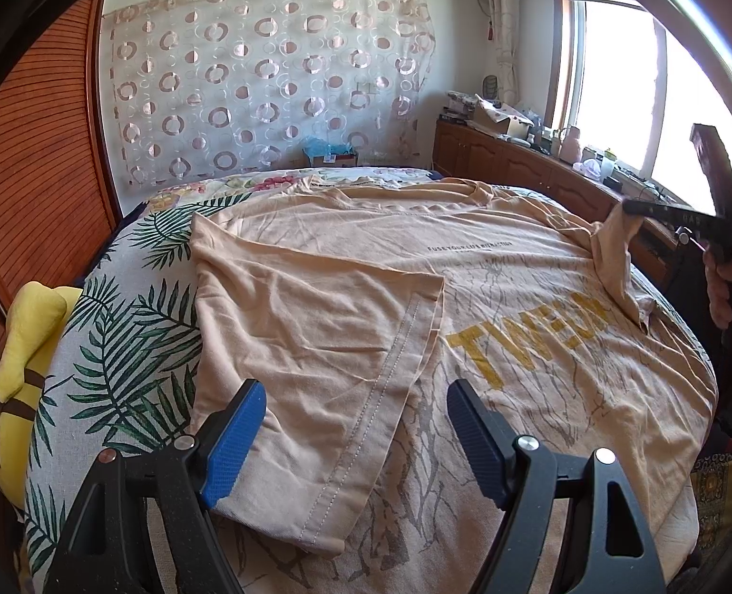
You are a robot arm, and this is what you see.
depth offset the surface at <187, 202> relative to the beige T-shirt at pixel <458, 286>	723mm.
depth order the surface at <480, 186> vs the surface at <255, 278> - farther	The surface at <480, 186>.
the surface at <145, 171> distance to camera	1447mm.
the surface at <185, 329> distance from lens	165mm.
more distant: the surface at <262, 124> or the surface at <294, 247>	The surface at <262, 124>.
range the beige T-shirt at pixel <458, 286> to the surface at <262, 124>	1932mm.
